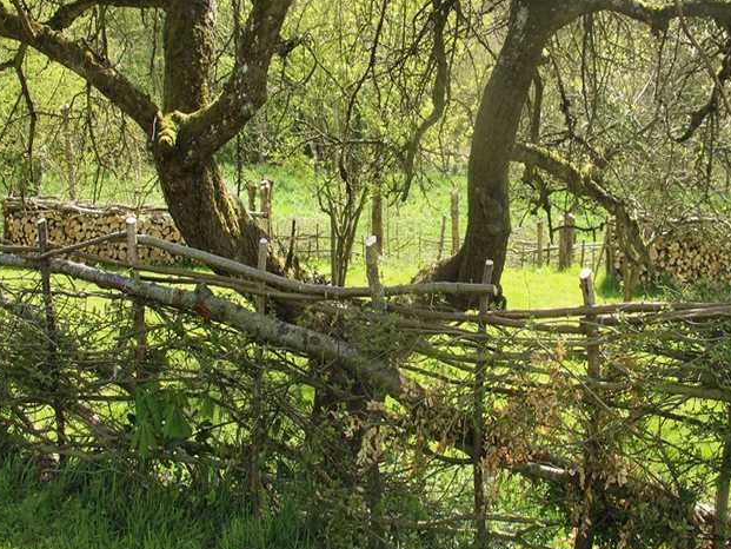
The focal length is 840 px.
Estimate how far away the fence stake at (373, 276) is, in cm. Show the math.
Opposite edges: (370, 234), (377, 308)
Actual size ~ 28.6 cm
Size in the image = sqrt((377 - 370)**2 + (308 - 234)**2) = 74 px
Distance from the camera = focal length * actual size / size in the image = 840 * 28.6 / 74 = 324.6 cm
